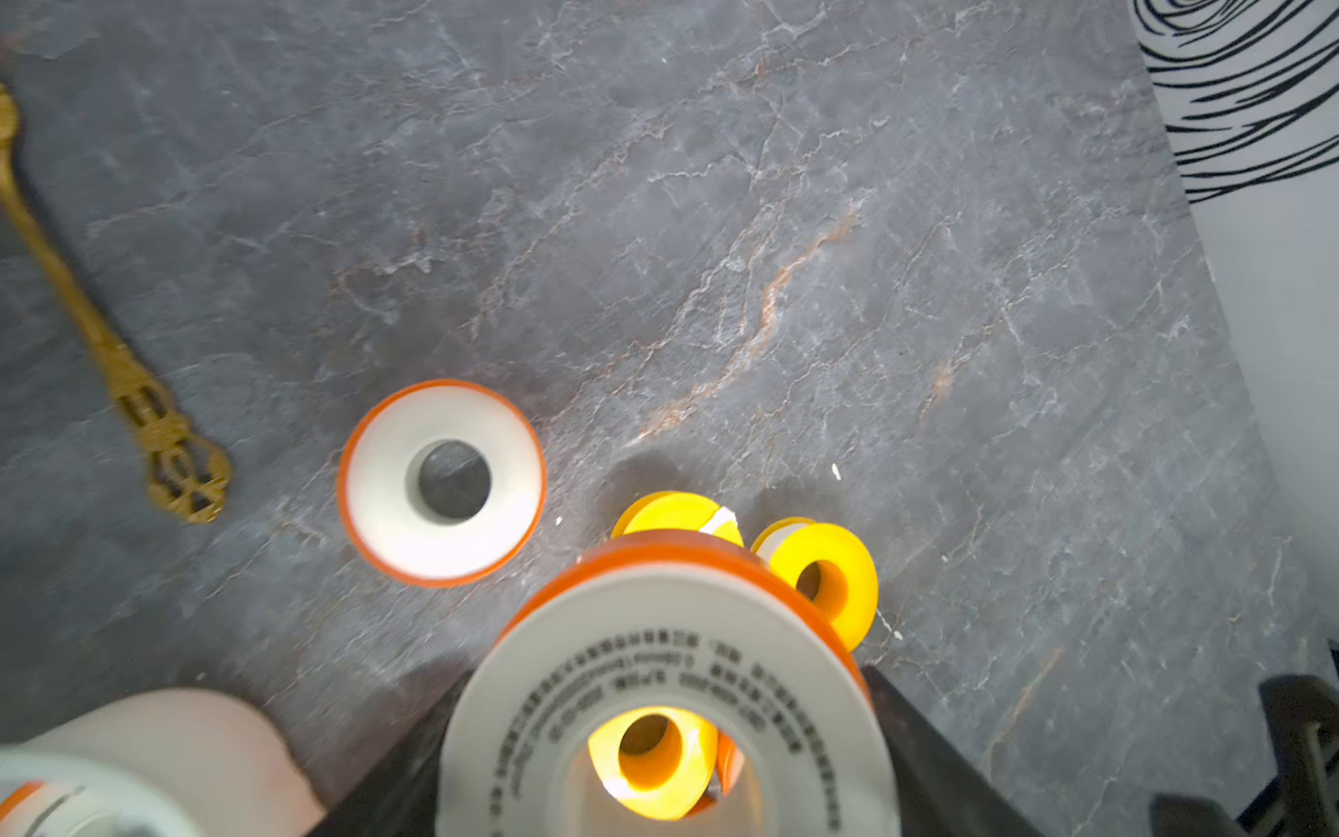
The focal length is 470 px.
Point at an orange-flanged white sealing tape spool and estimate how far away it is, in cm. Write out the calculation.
Position in the image: (434, 550)
Opposite edges: (377, 405), (506, 561)
Size in pixels = √((506 − 377)² + (561 − 405)²) = 202 px
Actual size ≈ 7.2 cm
Depth = focal length × actual size ÷ size in pixels = 470 × 7.2 ÷ 202 = 16.8 cm
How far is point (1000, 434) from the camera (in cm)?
27.8
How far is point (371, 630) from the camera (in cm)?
18.9
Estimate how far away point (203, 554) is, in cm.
17.5
